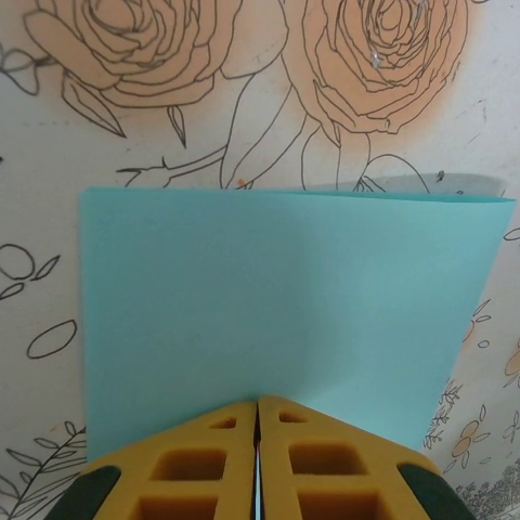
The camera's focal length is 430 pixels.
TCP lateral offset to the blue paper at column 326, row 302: 0.5 inches right.
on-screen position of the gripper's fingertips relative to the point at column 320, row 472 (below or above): Above.
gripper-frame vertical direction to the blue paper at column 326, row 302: Up.
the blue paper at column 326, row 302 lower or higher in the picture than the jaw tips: Higher.
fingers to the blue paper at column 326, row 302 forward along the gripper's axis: 0.2 inches.
